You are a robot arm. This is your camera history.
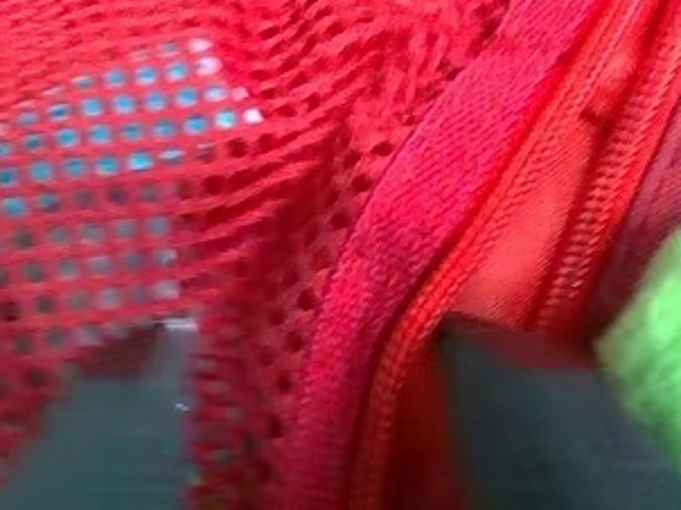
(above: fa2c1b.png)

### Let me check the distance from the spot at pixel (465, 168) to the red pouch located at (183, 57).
4.0 cm.

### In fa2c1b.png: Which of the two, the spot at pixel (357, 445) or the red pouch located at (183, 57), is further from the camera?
The red pouch located at (183, 57).

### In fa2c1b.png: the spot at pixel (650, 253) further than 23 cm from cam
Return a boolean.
False

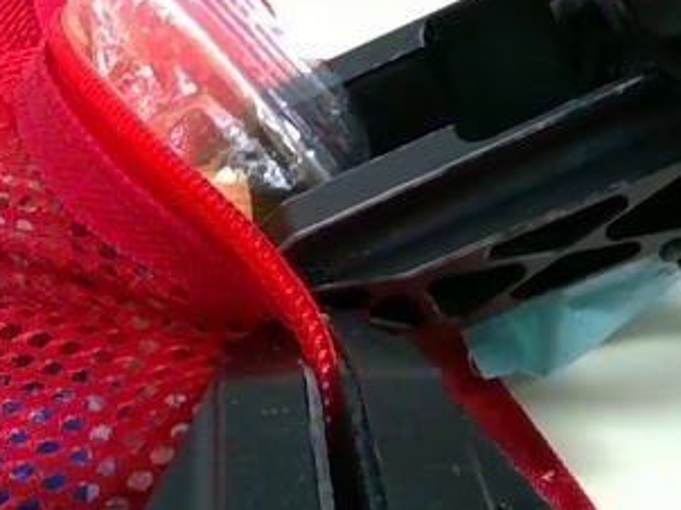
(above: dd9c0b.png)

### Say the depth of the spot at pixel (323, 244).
10.3 cm.

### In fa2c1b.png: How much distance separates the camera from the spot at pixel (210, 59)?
11.5 cm.

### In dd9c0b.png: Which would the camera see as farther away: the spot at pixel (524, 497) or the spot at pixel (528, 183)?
The spot at pixel (528, 183).

